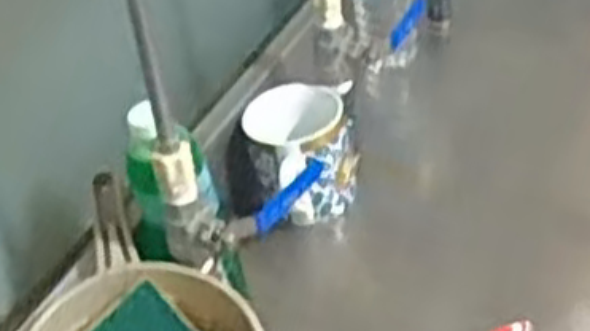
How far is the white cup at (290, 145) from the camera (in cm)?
100.7
